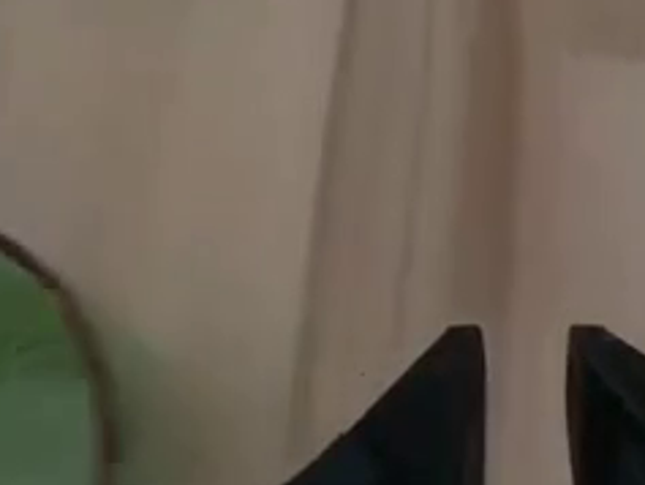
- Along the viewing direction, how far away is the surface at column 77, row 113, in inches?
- roughly 11.1 in
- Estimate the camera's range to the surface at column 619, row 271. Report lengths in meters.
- roughly 0.402 m
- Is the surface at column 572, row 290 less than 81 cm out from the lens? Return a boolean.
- true
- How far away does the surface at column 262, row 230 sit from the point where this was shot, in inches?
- roughly 10.5 in
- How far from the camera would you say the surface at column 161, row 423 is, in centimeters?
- roughly 25.7 cm
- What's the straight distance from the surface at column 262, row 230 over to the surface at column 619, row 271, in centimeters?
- roughly 20.7 cm
